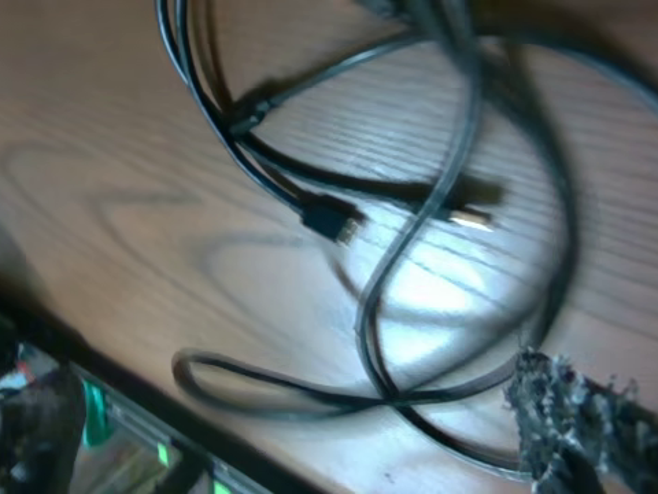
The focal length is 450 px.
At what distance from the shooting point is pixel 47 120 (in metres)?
0.292

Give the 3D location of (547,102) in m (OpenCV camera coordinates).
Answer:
(0.077, -0.052, 0.166)

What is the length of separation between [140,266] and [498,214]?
24.3 centimetres

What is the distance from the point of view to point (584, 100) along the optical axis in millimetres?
161

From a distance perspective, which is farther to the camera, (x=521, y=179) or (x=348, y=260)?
(x=348, y=260)

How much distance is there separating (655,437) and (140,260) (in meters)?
0.304

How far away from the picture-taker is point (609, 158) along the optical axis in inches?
6.52

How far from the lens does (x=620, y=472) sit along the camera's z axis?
0.071 meters

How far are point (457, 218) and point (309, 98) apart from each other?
8.5 cm

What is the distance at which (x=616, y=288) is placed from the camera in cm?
18.3

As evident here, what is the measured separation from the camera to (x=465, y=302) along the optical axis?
0.214 m

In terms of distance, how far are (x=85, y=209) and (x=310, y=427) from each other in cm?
22.7

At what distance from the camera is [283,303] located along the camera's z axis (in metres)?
0.266

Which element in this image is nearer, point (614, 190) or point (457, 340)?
point (614, 190)

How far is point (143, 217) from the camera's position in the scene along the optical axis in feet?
0.952

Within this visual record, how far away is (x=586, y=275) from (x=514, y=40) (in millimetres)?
94

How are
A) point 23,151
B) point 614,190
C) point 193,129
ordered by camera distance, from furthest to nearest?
1. point 23,151
2. point 193,129
3. point 614,190

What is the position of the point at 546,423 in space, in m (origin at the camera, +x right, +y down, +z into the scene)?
(0.041, 0.033, 0.089)

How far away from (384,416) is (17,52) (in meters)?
0.335

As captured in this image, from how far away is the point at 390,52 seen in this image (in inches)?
7.10

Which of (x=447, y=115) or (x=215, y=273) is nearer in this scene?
(x=447, y=115)

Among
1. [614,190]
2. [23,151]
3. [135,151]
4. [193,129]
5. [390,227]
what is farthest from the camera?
[23,151]

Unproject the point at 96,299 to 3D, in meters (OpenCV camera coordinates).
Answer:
(-0.199, 0.045, 0.363)
